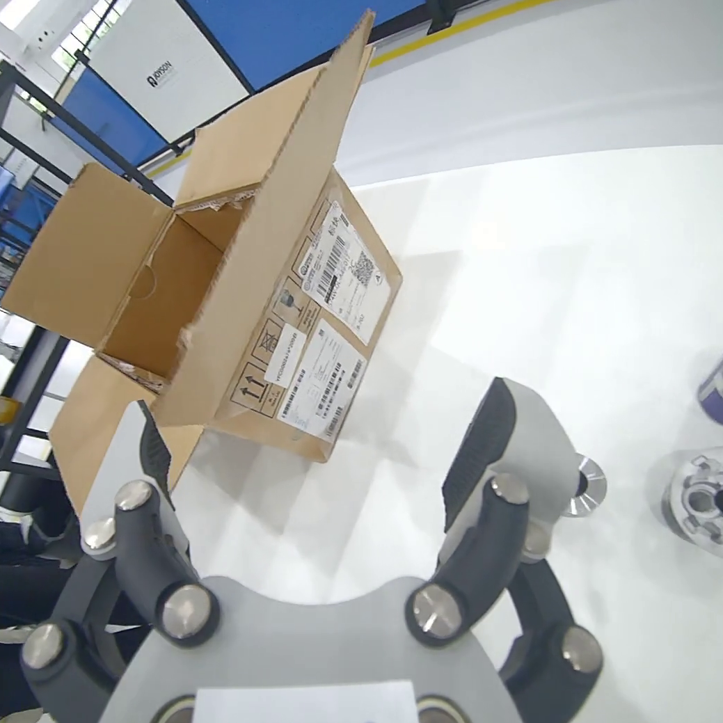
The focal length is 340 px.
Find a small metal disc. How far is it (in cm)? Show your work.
Pixel: (588, 487)
Edge pixels: (581, 517), (595, 462)
Size in the image = sqrt((595 - 581)^2 + (517 - 462)^2) = 57 px
Actual size ≈ 3.5 cm
Depth = focal length * actual size / size in the image = 340 * 3.5 / 57 = 20.9 cm
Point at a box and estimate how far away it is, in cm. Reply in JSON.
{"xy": [310, 328], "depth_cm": 31.4}
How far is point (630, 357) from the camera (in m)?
0.24
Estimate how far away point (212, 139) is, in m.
0.44
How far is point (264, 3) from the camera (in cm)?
194.2
